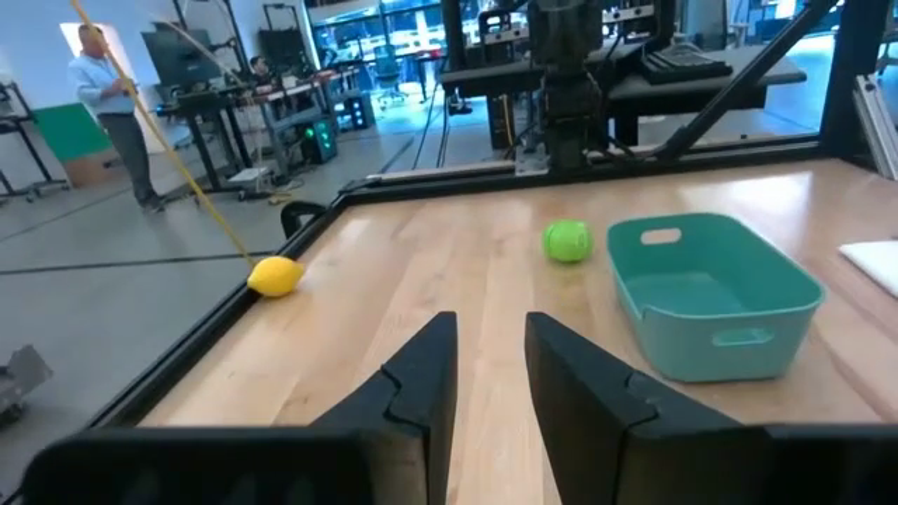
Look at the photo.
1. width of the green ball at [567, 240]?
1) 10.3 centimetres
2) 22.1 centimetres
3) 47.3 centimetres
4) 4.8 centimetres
4)
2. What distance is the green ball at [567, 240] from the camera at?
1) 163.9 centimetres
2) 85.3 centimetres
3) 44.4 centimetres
3)
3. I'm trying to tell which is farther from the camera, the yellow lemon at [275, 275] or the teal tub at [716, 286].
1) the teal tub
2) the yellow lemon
2)
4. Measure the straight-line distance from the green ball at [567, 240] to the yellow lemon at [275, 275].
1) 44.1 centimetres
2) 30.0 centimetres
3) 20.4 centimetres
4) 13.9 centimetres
2)
